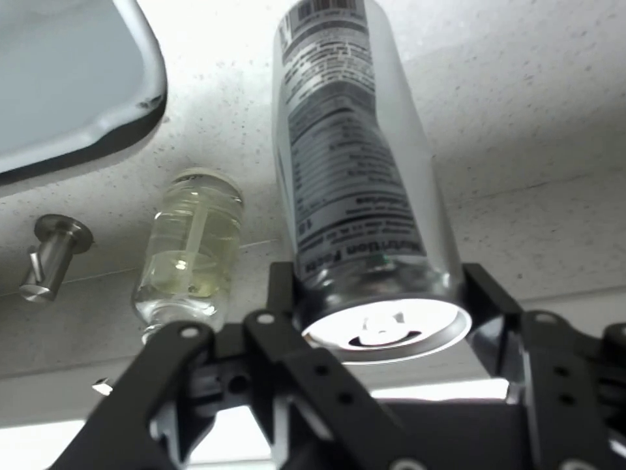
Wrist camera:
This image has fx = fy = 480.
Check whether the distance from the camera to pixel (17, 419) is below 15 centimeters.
no
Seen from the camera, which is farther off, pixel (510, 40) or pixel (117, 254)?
pixel (117, 254)
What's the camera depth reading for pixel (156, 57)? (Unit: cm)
33.5
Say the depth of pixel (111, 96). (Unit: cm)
37.9
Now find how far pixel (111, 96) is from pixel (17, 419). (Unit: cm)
27.2
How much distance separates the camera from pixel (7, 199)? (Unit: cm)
41.6
